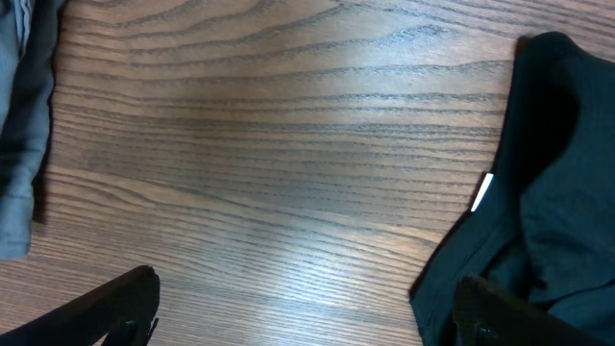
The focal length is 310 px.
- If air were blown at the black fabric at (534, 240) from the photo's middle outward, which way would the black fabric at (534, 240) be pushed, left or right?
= right
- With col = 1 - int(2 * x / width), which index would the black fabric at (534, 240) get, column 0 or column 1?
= column 0
